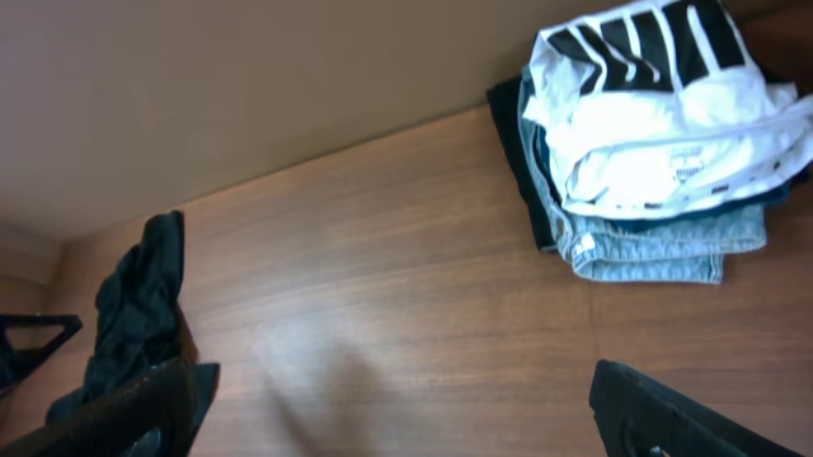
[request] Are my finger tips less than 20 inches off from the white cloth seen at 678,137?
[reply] yes
